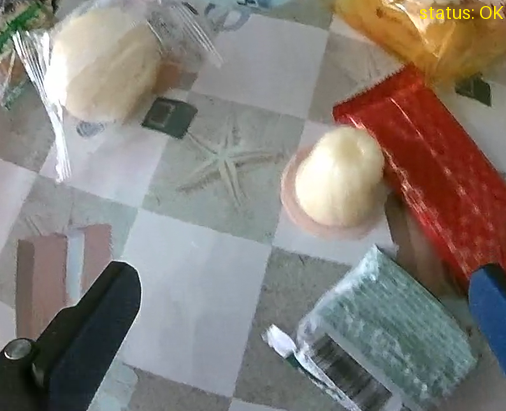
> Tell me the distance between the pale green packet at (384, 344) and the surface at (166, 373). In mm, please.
84
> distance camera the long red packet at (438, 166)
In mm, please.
167
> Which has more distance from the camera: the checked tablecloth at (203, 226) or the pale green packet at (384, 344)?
checked tablecloth
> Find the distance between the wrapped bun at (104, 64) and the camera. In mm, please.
155
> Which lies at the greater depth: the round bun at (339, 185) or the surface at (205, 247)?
surface at (205, 247)
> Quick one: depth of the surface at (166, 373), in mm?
146
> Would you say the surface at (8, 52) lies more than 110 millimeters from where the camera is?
Yep.
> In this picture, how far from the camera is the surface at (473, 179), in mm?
165
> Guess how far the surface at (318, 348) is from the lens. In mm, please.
125
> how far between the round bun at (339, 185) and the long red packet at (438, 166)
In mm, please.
60
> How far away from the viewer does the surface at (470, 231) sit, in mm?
156
